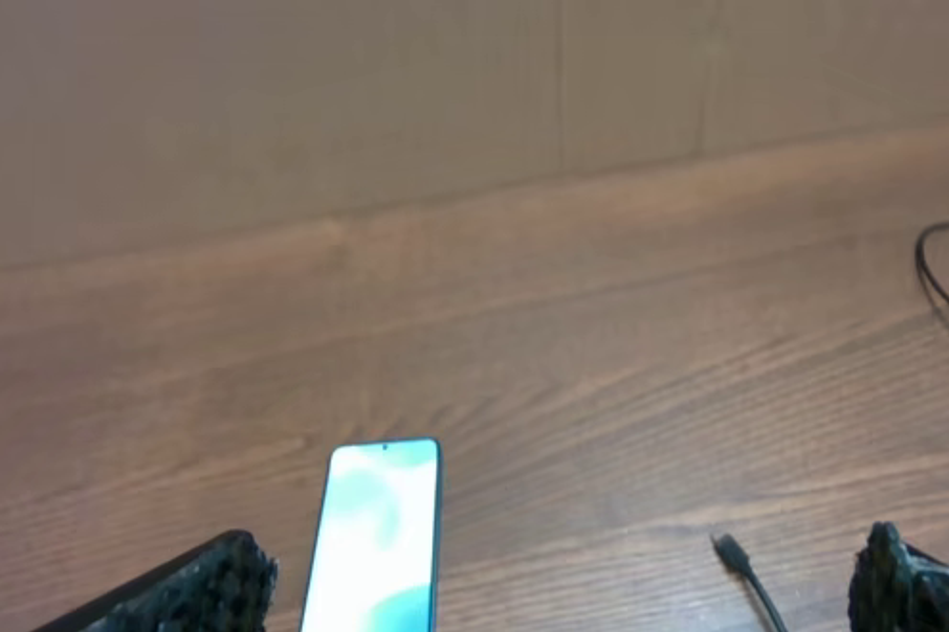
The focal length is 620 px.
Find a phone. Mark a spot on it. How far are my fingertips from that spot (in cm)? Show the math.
Where the fingertips would meet: at (561, 566), depth ≈ 9.5 cm
Phone: at (368, 609), depth ≈ 35.4 cm
Ahead = object depth - fingertip depth = 35.4 - 9.5 = 25.9 cm
Right of the fingertips ≈ -11.3 cm
Down from the fingertips ≈ 11.7 cm
Total distance = √(ahead² + right² + down²) = √(25.9² + (-11.3)² + 11.7²) = 30.6 cm
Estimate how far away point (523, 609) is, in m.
0.360
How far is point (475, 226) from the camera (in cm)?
58.7
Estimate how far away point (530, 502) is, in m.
0.404
